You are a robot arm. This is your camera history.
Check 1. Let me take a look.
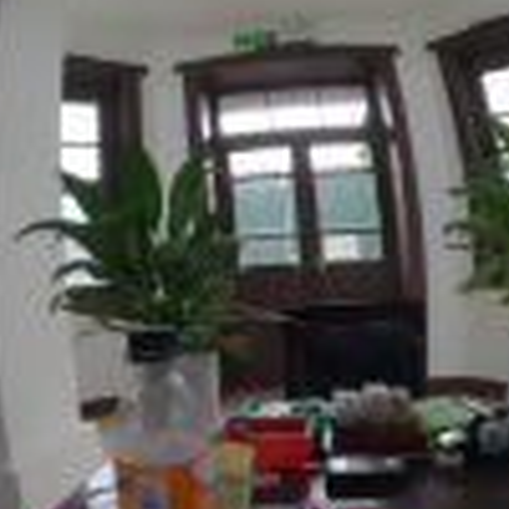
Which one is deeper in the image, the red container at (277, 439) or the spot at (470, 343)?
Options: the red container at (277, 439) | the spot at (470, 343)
the spot at (470, 343)

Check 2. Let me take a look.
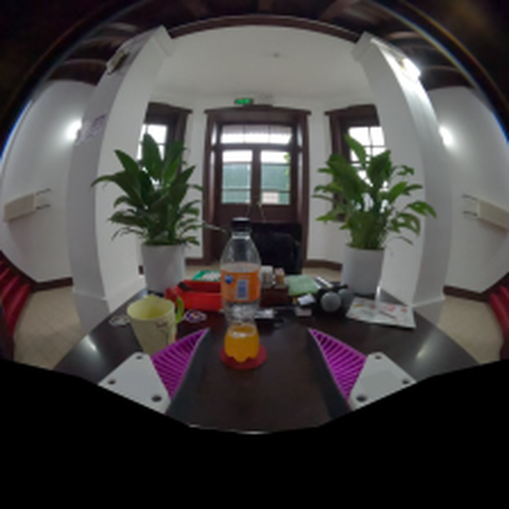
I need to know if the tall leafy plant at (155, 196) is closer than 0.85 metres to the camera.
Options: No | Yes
Yes

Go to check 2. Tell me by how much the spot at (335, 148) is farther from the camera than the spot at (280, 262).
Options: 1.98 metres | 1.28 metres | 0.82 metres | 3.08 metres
1.98 metres

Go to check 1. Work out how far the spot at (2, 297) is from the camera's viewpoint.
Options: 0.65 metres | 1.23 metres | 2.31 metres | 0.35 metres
1.23 metres

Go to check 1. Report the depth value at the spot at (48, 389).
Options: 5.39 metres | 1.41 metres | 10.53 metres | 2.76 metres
1.41 metres

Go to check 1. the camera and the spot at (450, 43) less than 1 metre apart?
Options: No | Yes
No

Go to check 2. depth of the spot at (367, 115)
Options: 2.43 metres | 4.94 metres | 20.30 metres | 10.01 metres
2.43 metres

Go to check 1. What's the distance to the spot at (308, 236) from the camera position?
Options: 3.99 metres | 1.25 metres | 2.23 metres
3.99 metres

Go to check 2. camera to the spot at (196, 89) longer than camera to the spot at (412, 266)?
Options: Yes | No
Yes

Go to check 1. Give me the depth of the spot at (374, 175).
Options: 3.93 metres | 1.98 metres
3.93 metres

